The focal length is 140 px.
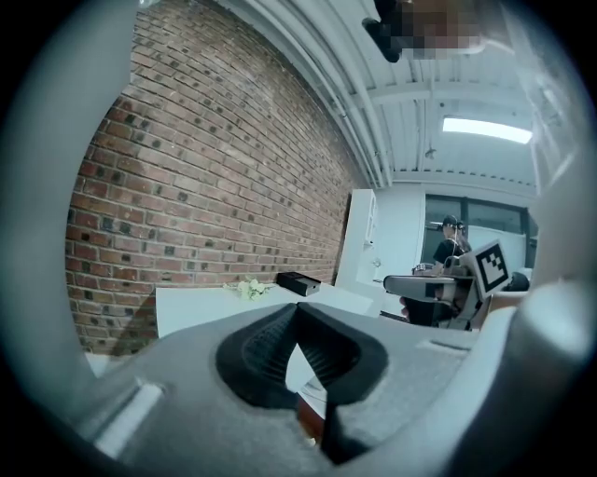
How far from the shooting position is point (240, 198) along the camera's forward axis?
701 millimetres

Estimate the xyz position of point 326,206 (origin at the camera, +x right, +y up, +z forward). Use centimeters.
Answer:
(30.1, 31.0, 139.4)

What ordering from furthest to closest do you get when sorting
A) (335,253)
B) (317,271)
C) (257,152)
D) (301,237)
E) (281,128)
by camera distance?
(335,253) > (317,271) > (301,237) > (281,128) > (257,152)

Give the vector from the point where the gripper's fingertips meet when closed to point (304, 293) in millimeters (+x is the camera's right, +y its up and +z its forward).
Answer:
(38, -303, 729)

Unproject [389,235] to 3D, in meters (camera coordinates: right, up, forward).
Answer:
(1.764, 0.030, 2.420)

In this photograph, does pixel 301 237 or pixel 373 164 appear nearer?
pixel 301 237

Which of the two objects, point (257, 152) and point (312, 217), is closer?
point (257, 152)

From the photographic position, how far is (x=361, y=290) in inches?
59.85

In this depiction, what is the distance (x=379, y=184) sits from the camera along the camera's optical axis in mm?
2470

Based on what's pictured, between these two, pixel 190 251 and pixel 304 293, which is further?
pixel 304 293

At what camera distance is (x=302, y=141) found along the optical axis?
0.99m

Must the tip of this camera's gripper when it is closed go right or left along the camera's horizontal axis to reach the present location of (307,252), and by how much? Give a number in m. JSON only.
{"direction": "right", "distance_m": 0.083}

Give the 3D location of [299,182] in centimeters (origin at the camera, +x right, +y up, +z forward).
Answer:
(2.0, 41.9, 103.4)

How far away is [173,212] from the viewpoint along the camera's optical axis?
0.47 metres

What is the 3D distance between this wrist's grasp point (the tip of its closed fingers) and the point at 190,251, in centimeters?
65.3

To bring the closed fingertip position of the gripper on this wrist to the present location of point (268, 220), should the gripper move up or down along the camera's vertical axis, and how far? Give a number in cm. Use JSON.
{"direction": "up", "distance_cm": 15.7}

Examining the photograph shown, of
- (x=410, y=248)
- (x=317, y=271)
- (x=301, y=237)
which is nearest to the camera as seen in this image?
(x=301, y=237)

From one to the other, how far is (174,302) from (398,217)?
318.9cm

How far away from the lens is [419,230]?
2.14 metres

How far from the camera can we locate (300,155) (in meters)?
1.00

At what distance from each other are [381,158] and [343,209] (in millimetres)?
1023

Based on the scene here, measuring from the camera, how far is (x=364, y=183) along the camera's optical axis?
7.723 feet

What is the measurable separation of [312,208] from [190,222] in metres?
0.92

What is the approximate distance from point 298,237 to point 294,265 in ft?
0.79

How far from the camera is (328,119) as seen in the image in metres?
1.24

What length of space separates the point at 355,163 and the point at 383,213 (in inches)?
48.02

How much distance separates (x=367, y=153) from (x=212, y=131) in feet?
6.66
